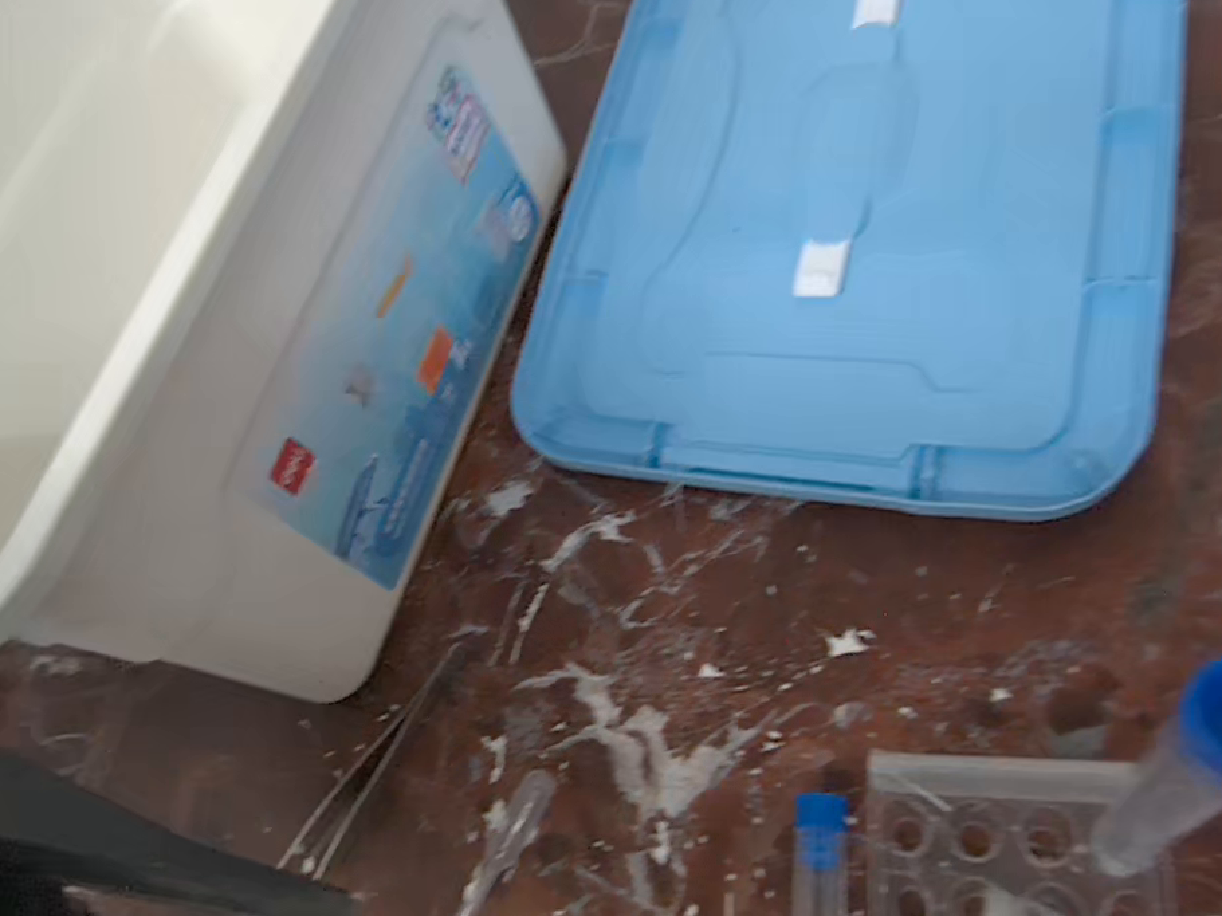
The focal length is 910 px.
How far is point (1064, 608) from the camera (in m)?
0.299
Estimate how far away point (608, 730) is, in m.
0.338
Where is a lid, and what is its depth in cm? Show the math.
Position in the image: (855, 286)
Edge pixels: (597, 116), (1176, 166)
Size in the image = sqrt((1176 - 597)^2 + (166 - 116)^2) = 581 px
Real size ≈ 25.2 cm
Depth = focal length * real size / size in the image = 910 * 25.2 / 581 = 39.5 cm
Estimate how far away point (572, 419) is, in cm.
39.3
